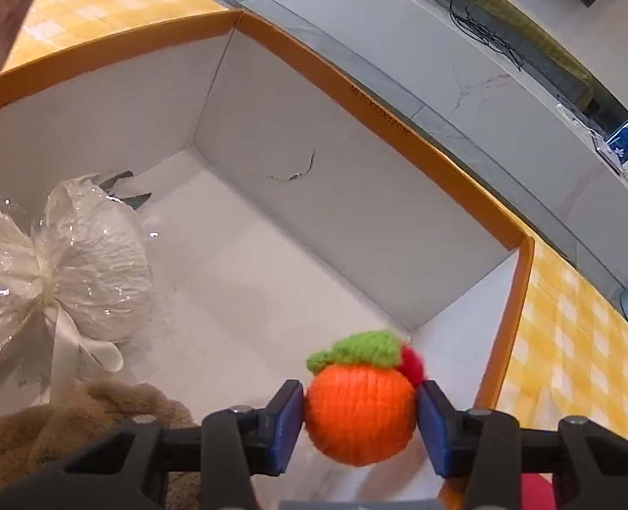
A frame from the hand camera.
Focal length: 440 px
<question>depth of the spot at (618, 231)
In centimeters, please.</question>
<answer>140.0 cm</answer>
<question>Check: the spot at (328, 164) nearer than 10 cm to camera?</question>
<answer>No</answer>
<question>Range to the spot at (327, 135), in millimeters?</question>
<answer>240 mm</answer>
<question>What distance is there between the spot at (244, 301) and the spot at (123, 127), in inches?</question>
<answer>4.7 in</answer>
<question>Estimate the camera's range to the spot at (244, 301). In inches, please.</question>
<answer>9.9 in</answer>
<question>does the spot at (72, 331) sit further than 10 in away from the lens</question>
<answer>No</answer>
